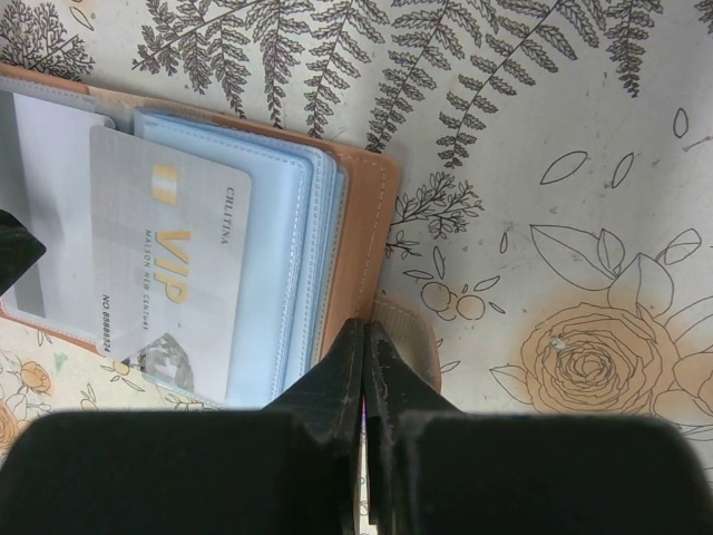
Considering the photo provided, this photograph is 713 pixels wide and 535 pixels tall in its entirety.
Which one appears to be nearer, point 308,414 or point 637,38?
point 308,414

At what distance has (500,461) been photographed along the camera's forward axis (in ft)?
0.10

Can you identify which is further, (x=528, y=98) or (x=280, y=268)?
(x=280, y=268)

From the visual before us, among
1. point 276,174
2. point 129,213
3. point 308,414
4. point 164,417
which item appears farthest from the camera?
point 129,213

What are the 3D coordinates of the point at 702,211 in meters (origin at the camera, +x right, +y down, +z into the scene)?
(0.082, -0.013, 0.112)

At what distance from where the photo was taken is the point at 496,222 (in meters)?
0.13

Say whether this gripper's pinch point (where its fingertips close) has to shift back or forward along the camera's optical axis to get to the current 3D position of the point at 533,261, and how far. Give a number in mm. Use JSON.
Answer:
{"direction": "back", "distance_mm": 20}

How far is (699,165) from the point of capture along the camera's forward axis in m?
0.11

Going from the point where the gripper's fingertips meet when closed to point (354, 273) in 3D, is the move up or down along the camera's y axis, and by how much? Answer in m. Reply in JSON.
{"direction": "up", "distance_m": 0.018}

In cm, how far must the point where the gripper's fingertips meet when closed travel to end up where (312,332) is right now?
1.6

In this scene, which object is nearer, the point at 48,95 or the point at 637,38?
the point at 637,38

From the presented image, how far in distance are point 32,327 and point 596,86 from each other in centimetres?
21.6

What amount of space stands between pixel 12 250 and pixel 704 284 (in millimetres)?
201

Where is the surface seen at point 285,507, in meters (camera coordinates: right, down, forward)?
(-0.005, 0.017, 0.033)

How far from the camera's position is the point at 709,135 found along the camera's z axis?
0.349 ft

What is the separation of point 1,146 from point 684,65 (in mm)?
199

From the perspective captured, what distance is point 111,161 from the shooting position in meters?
0.15

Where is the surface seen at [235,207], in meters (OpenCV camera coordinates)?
(-0.034, -0.017, 0.138)

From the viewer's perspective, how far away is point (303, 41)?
0.13 meters

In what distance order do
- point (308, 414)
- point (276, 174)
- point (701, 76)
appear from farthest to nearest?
point (276, 174) > point (701, 76) > point (308, 414)

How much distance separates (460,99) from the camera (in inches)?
4.79

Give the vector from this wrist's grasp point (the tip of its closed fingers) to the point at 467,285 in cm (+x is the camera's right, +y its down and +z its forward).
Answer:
(2.9, -1.5, -1.1)

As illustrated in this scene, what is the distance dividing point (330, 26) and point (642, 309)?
111 mm

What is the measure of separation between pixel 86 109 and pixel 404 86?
98mm

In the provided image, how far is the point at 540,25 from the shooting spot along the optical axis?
110 mm

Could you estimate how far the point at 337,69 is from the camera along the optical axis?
0.426ft

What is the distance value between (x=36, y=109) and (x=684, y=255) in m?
0.19
